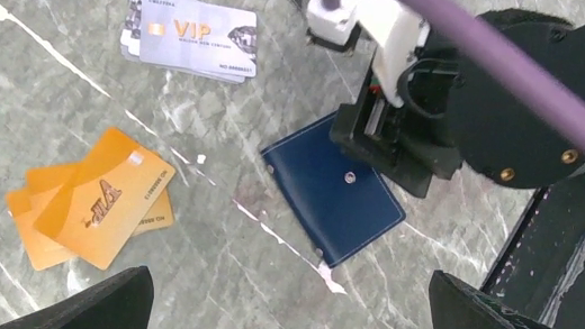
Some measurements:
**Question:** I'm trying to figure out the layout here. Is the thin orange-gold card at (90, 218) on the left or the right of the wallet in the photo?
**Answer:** left

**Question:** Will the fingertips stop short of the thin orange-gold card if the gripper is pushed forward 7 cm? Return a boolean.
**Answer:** true

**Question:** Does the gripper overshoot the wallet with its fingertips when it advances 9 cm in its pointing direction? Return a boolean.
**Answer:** false

